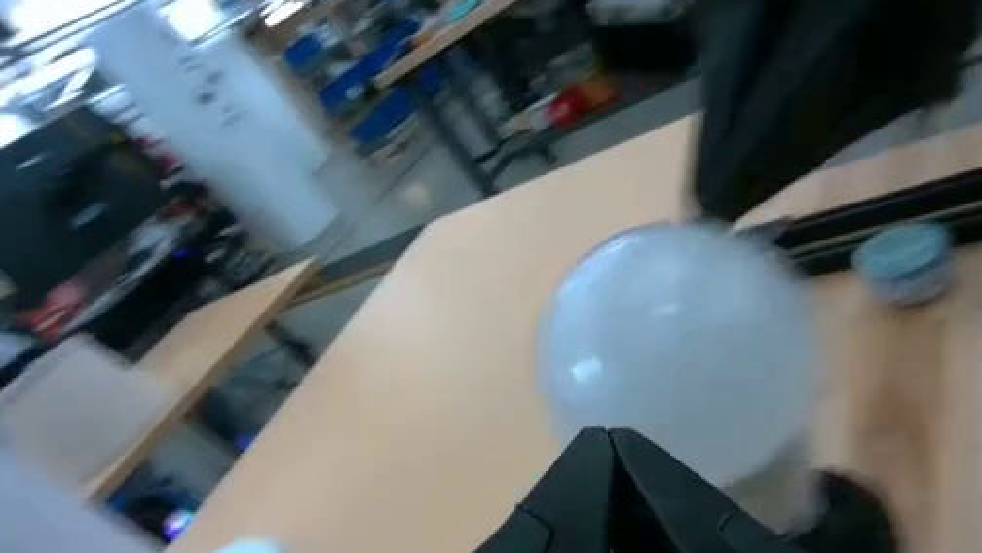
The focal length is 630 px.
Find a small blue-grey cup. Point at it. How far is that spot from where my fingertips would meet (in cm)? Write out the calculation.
Where the fingertips would meet: at (609, 454), depth ≈ 11.0 cm
Small blue-grey cup: at (901, 259), depth ≈ 46.2 cm
Forward = object depth - fingertip depth = 46.2 - 11.0 = 35.2 cm
Right of the fingertips ≈ 24.7 cm
Down from the fingertips ≈ -8.1 cm
Total distance = √(forward² + right² + down²) = √(35.2² + 24.7² + (-8.1)²) = 43.8 cm
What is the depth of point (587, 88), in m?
2.563
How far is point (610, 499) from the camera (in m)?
0.077
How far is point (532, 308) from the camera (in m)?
0.807
